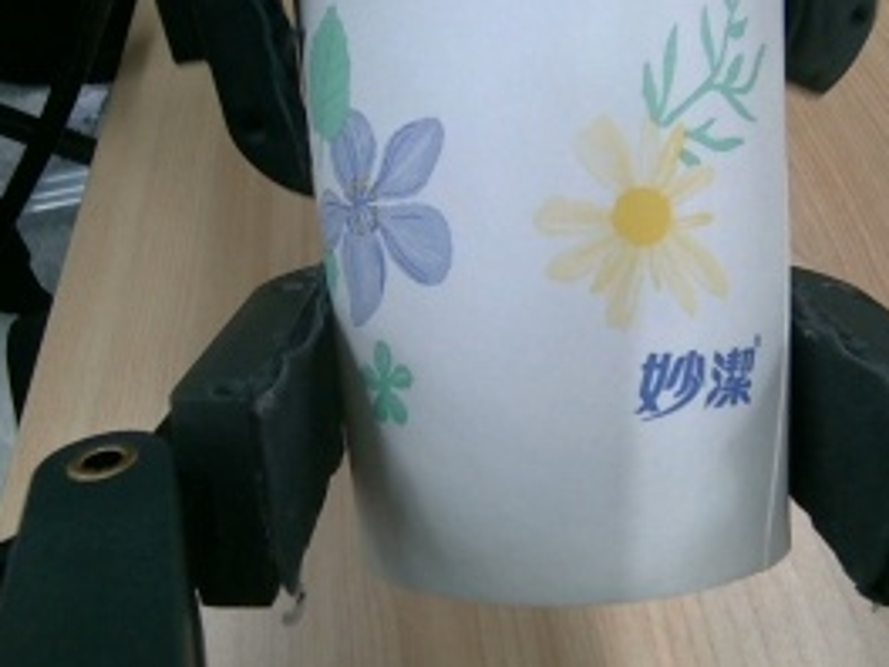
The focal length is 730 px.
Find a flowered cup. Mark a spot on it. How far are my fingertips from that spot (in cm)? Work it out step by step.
Where the fingertips would meet: at (548, 321), depth ~ 11.2 cm
Flowered cup: at (543, 18), depth ~ 6.5 cm
Ahead = object depth - fingertip depth = 6.5 - 11.2 = -4.7 cm
Right of the fingertips ~ -0.4 cm
Down from the fingertips ~ -3.0 cm
Total distance = sqrt(ahead**2 + right**2 + down**2) = sqrt((-4.7)**2 + (-0.4)**2 + (-3.0)**2) = 5.6 cm
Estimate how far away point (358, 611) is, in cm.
18.4
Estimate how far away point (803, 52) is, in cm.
10.7
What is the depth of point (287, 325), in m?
0.079
